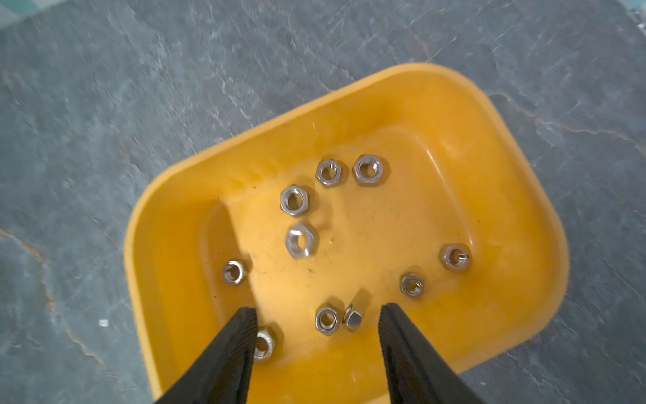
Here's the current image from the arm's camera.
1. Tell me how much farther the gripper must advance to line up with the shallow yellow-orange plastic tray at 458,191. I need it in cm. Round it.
11 centimetres
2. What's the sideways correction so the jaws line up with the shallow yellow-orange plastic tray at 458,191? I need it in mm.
Right: 116 millimetres
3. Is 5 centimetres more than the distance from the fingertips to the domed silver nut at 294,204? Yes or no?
No
